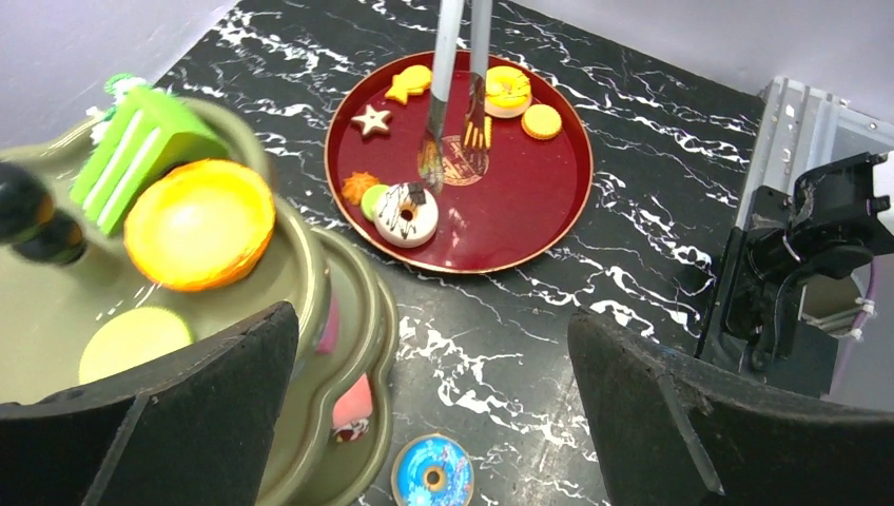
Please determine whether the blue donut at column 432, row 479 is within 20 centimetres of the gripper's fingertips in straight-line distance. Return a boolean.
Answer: false
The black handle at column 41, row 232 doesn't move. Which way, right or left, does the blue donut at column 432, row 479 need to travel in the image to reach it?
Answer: left
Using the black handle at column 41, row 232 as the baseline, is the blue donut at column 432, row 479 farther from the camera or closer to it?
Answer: farther
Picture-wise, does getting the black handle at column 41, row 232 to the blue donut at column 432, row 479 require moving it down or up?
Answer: down
